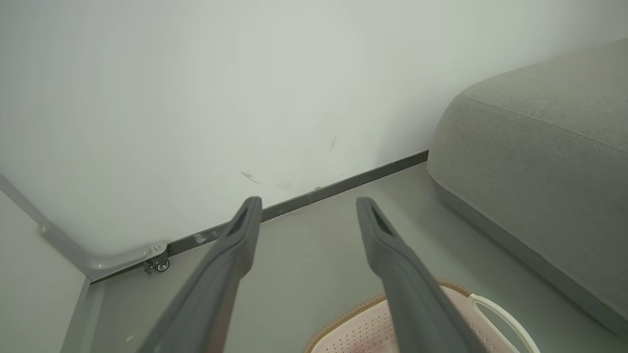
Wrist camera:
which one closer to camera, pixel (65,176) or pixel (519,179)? pixel (519,179)
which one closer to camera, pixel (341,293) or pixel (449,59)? pixel (341,293)
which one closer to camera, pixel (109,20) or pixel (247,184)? pixel (109,20)
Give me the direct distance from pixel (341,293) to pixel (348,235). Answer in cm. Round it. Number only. 18
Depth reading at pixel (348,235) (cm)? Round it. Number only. 70
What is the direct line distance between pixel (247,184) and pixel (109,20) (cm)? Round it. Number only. 46
